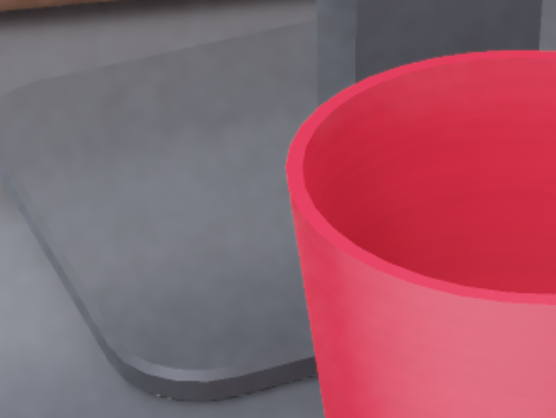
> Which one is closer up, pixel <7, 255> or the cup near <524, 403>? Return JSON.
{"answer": "cup near <524, 403>"}
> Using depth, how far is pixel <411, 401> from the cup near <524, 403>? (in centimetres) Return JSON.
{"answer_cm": 2.1}
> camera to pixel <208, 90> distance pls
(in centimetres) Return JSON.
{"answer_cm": 58.6}
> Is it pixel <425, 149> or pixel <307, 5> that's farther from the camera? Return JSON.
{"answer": "pixel <307, 5>"}
